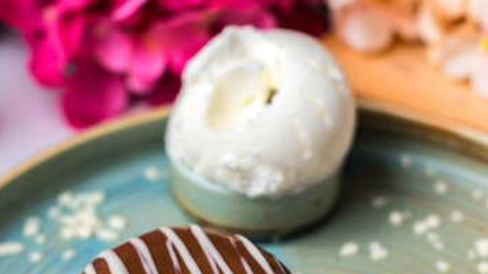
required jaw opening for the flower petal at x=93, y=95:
0.02 m
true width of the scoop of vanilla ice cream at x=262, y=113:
0.06 m
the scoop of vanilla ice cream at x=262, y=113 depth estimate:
0.47 m
